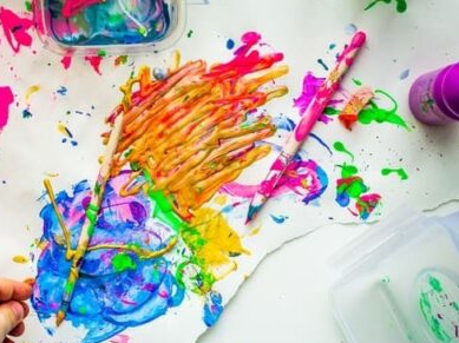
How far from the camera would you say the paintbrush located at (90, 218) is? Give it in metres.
0.720 m

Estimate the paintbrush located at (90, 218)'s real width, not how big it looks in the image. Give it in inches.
0.4 in

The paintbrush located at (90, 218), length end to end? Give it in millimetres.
173 mm

